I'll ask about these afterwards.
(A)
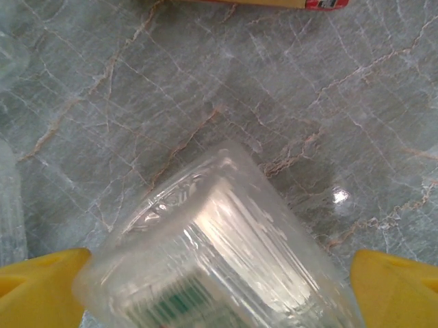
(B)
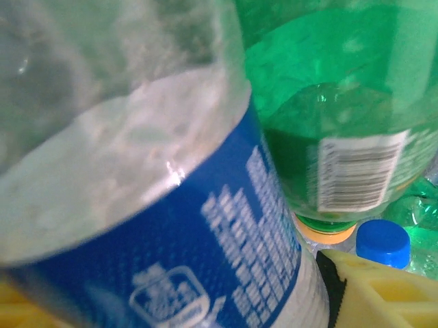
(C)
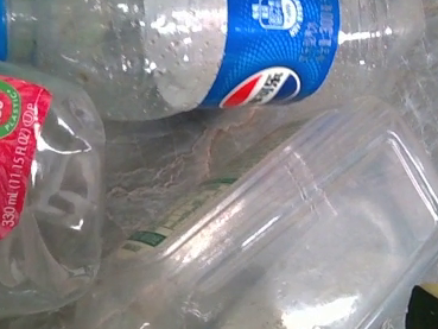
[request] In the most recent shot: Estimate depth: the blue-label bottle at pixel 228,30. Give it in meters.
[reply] 0.12 metres.
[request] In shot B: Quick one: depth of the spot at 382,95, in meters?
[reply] 0.05 metres.
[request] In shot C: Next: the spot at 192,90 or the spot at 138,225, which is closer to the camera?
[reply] The spot at 192,90.
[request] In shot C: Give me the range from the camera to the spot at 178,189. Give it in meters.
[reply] 0.17 metres.
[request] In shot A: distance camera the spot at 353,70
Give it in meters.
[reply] 0.11 metres.
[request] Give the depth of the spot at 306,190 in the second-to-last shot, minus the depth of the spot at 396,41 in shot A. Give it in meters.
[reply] -0.04 metres.
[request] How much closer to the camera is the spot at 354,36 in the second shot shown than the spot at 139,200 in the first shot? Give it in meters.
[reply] 0.08 metres.
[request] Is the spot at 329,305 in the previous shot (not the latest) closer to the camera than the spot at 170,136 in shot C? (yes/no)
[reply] Yes.
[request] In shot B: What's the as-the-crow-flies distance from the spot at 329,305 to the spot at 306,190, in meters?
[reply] 0.03 metres.
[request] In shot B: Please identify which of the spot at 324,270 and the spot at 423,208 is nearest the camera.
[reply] The spot at 324,270.
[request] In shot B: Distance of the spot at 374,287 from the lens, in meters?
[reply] 0.07 metres.
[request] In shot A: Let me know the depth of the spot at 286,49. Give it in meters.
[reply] 0.11 metres.
